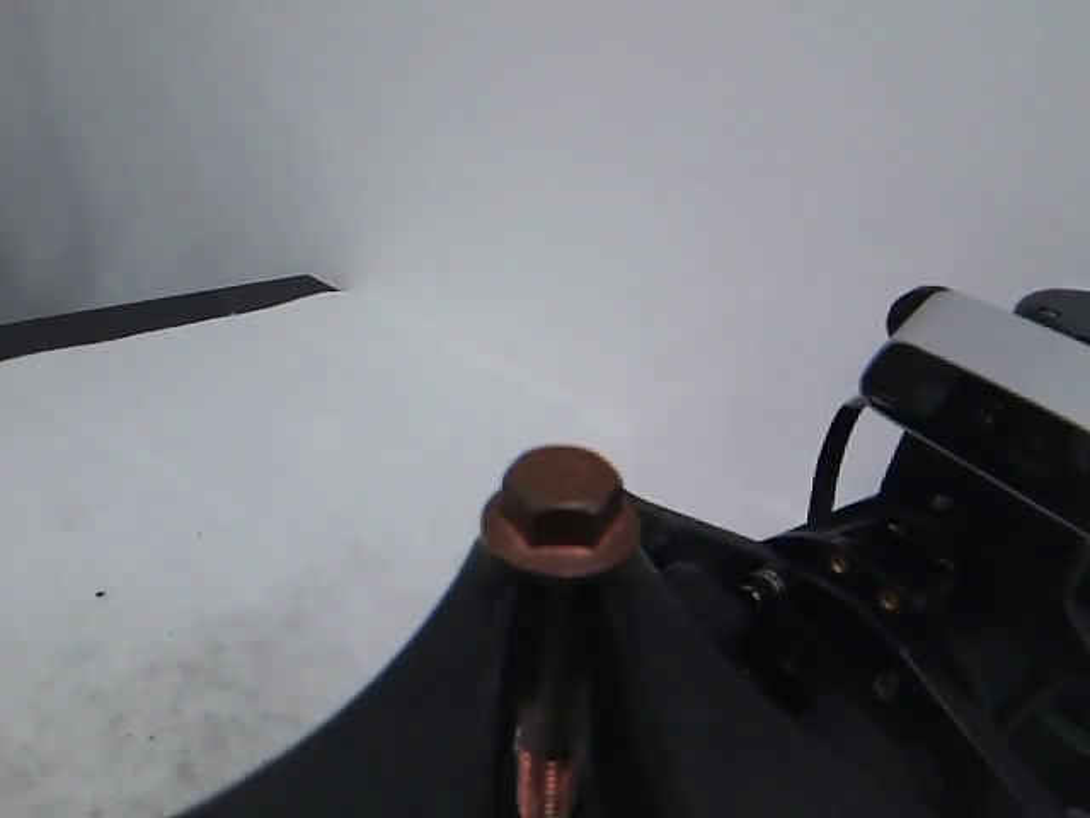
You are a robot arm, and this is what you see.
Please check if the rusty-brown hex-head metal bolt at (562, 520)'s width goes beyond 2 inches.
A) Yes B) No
B
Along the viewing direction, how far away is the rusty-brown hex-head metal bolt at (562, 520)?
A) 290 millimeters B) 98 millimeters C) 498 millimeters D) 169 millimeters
B
